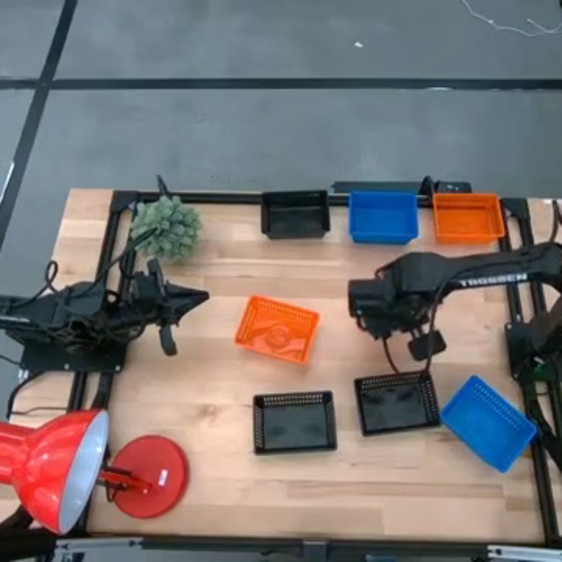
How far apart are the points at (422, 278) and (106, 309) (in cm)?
50.6
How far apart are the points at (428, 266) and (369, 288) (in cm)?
10.7
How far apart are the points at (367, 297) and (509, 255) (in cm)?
22.2
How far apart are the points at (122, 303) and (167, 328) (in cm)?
9.9
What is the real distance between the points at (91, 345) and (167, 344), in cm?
19.1
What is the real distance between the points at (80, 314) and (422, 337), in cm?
57.0
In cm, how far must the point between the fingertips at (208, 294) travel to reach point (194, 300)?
3.0
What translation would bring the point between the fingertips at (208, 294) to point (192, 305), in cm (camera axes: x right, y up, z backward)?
-2.6, -2.0, 1.1
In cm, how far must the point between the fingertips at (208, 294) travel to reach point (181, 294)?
4.8
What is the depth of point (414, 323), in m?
0.890
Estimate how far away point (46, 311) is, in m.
0.860
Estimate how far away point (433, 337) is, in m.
0.873
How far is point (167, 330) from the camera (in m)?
0.847
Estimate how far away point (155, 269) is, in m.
0.905
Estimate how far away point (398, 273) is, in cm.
74.0
